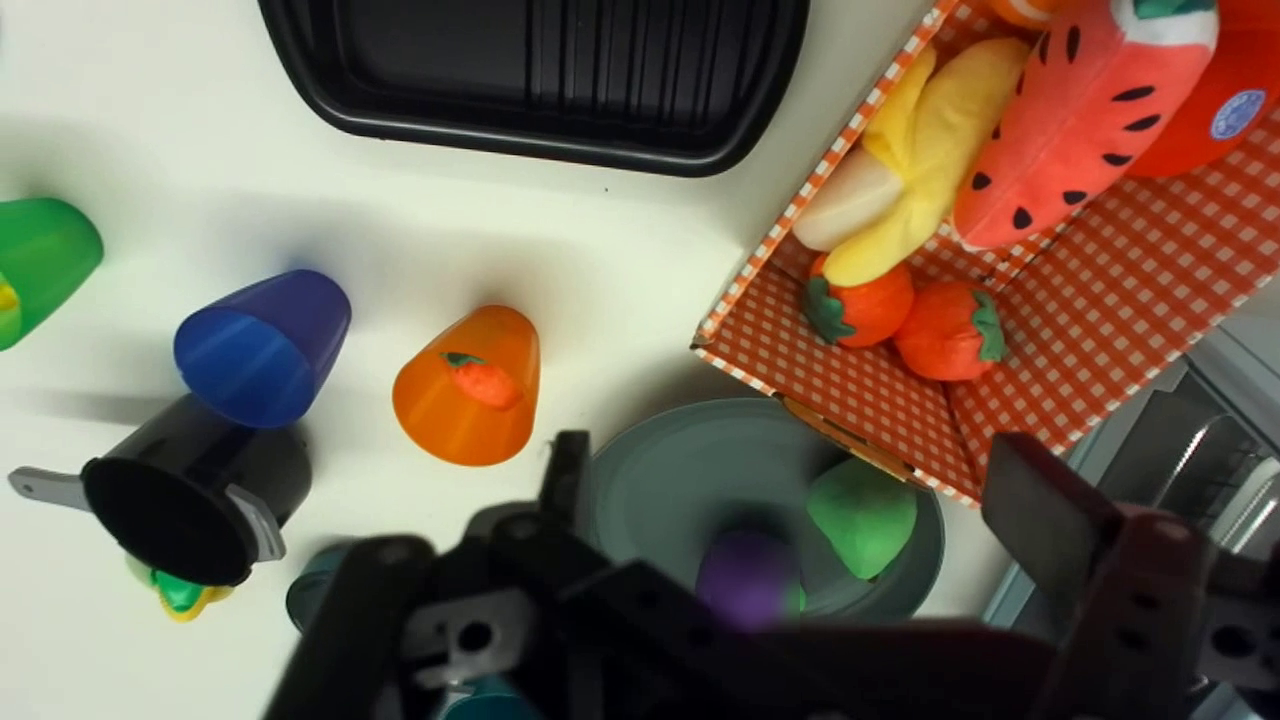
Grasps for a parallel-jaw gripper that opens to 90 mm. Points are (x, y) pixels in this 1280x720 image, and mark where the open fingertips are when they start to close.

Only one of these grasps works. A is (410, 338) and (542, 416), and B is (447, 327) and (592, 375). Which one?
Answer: A

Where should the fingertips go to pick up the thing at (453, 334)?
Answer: [[417, 329], [554, 395]]

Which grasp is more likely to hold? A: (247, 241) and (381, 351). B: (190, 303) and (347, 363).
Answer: B

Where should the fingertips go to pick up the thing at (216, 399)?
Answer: [[197, 294], [328, 399]]

